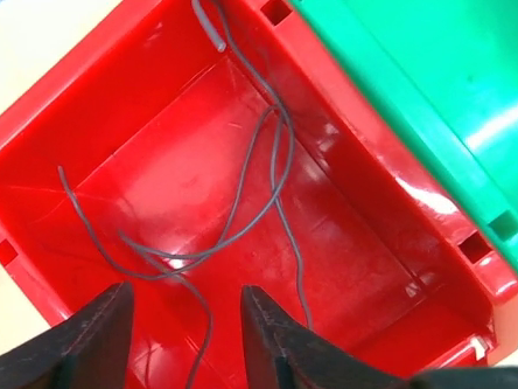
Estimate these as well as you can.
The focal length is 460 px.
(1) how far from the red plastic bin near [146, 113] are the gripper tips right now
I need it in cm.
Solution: Around 9.1 centimeters to the red plastic bin near [146, 113].
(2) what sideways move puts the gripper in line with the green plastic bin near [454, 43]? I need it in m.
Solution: Should be 0.113 meters right.
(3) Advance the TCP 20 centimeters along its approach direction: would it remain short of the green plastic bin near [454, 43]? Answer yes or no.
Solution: No.
